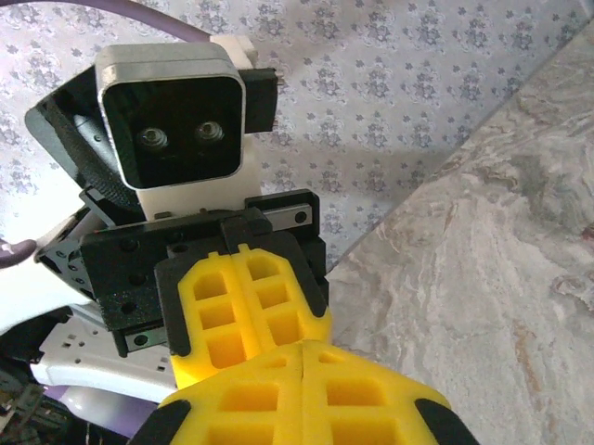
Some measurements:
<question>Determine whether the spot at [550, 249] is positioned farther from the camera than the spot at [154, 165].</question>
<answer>yep</answer>
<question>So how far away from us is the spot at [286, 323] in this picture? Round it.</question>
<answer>11 cm</answer>
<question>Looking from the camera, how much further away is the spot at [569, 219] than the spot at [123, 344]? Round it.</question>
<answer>22 cm</answer>
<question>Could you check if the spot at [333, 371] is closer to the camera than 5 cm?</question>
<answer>nope</answer>
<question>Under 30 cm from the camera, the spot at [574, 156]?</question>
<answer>nope</answer>
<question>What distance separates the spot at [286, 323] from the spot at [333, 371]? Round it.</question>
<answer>4 cm</answer>
